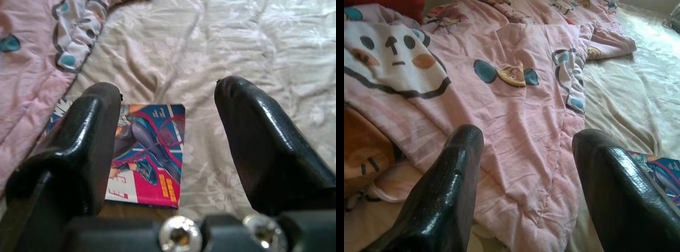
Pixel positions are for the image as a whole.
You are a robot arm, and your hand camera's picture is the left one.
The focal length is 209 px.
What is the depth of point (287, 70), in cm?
39.6
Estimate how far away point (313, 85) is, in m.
0.371
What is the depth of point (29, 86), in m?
0.357
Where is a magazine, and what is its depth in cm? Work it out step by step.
Position in the image: (147, 152)
Opposite edges: (142, 204), (151, 105)
Apparent size = sqrt((151 - 142)^2 + (204 - 105)^2) = 99 px
True size: about 14.7 cm
Distance = focal length * true size / apparent size = 209 * 14.7 / 99 = 31.0 cm
